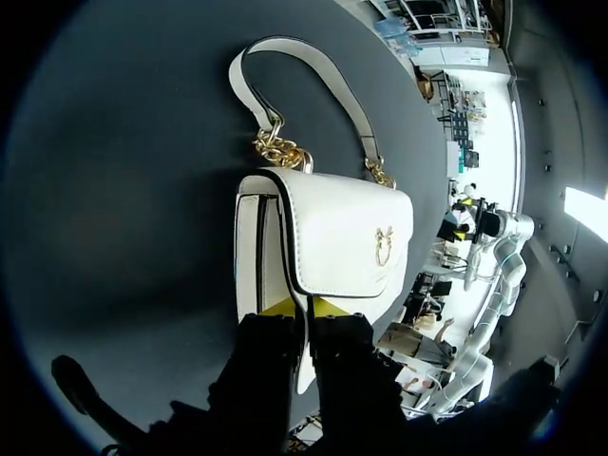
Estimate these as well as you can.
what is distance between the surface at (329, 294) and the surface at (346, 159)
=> 14.3 centimeters
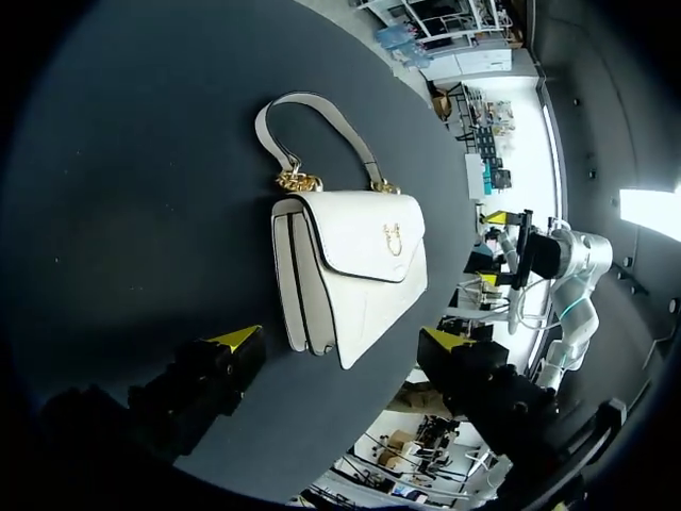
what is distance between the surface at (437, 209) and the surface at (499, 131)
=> 531.8 centimeters
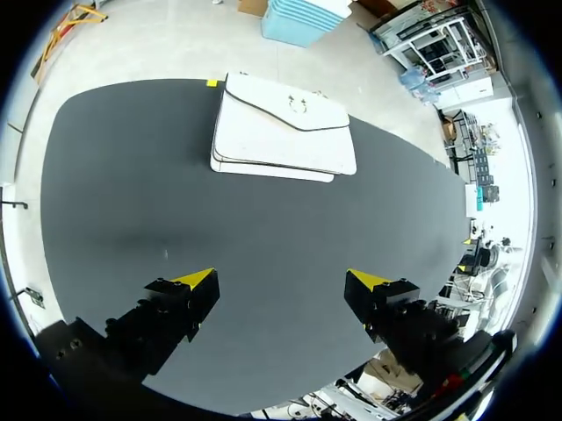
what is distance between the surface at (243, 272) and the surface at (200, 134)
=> 20.4 centimeters
